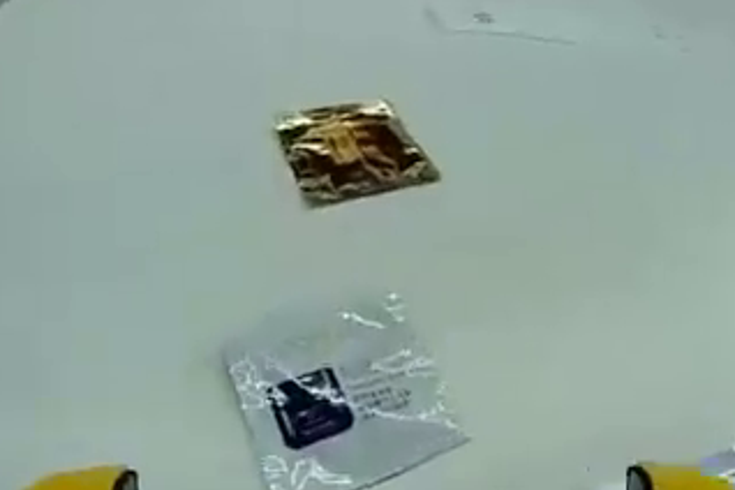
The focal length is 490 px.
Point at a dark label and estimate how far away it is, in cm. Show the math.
Pixel: (336, 403)
Opposite edges: (275, 421), (344, 393)
Apparent size = √((344 - 275)² + (421 - 393)²) = 74 px
Physical size ≈ 2.4 cm
Distance from the camera = focal length · physical size / apparent size = 490 · 2.4 / 74 = 15.9 cm
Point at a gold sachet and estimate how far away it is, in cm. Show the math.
Pixel: (352, 149)
Opposite edges: (287, 163), (412, 137)
Apparent size = √((412 - 287)² + (163 - 137)²) = 128 px
Physical size ≈ 6.4 cm
Distance from the camera = focal length · physical size / apparent size = 490 · 6.4 / 128 = 24.5 cm
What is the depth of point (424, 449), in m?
0.14
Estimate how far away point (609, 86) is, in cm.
30.5
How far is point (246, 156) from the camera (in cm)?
22.4
